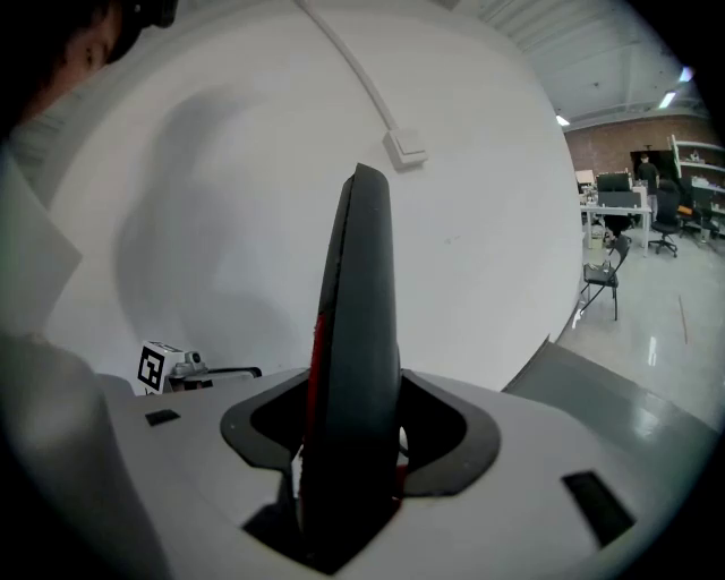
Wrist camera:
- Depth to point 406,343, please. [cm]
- 49.3 cm
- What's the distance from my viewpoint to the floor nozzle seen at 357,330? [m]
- 0.089 m
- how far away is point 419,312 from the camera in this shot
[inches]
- 18.9 in
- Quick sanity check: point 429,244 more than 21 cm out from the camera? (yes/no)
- yes
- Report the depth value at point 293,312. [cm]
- 38.5 cm
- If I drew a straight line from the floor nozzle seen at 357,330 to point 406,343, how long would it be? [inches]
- 17.7 in
